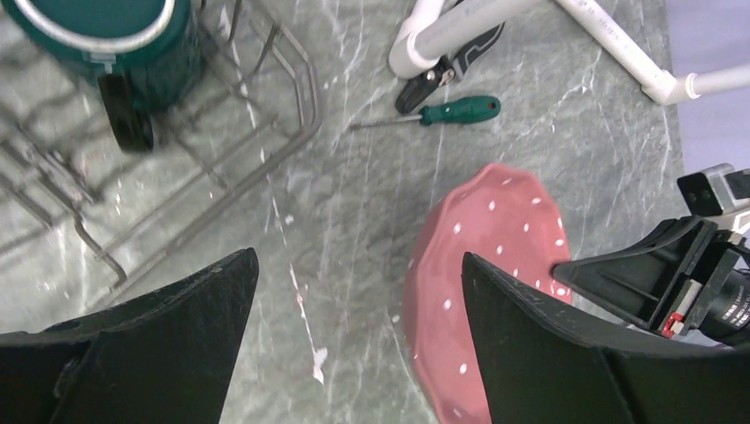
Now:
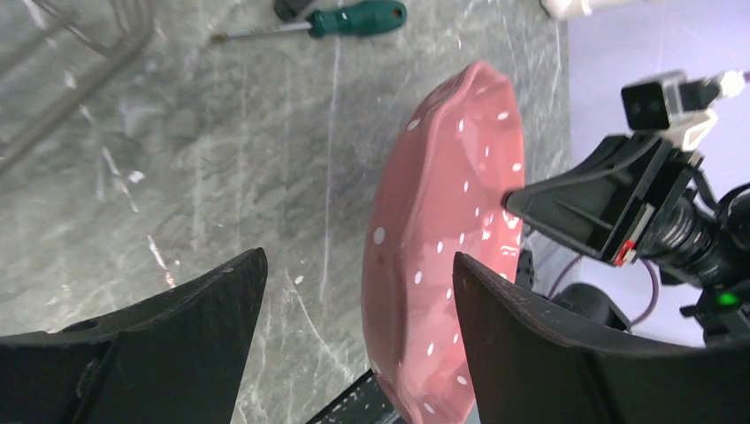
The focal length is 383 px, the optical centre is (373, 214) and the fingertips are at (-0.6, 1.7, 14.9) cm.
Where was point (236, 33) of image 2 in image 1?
[366, 123]
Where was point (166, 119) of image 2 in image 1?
[313, 181]
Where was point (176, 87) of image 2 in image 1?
[323, 160]
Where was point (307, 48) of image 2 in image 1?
[418, 133]
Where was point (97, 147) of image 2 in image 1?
[270, 197]
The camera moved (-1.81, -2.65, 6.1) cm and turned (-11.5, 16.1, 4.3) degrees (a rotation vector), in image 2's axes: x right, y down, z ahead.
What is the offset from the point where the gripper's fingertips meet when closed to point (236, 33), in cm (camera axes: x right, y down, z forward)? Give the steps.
Match in image 1: (366, 123)
Lens distortion: small
Corrected for the turn = (366, 123) rotated by (11.5, -16.1, -4.3) degrees = (239, 34)
Parallax in x = 239 - 236 = 3 px, too small to triangulate
Estimated depth ≈ 25.1 cm
Right of the camera ≈ -9.1 cm
Down from the camera ≈ -12.0 cm
Offset = (right, down, depth) - fingertips = (-9.1, -12.0, 25.1) - (-0.6, 1.7, 14.9) = (-8.5, -13.7, 10.2) cm
Between the fingers? no
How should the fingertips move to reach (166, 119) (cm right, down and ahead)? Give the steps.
Match in image 1: (313, 181)
Lens distortion: small, but there's too little parallax to triangulate reliably
Estimated depth ≈ 23.4 cm
Right of the camera ≈ -12.8 cm
Down from the camera ≈ -5.9 cm
Offset = (right, down, depth) - fingertips = (-12.8, -5.9, 23.4) - (-0.6, 1.7, 14.9) = (-12.2, -7.6, 8.5) cm
Between the fingers? no
